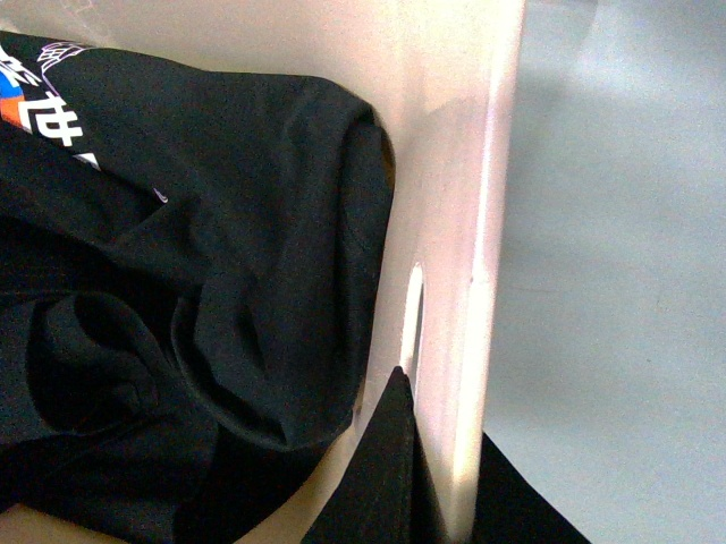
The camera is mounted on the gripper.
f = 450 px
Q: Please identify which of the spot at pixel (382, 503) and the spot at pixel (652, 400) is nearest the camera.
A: the spot at pixel (382, 503)
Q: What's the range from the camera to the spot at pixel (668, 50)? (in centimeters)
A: 38cm
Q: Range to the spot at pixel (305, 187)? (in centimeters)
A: 19cm
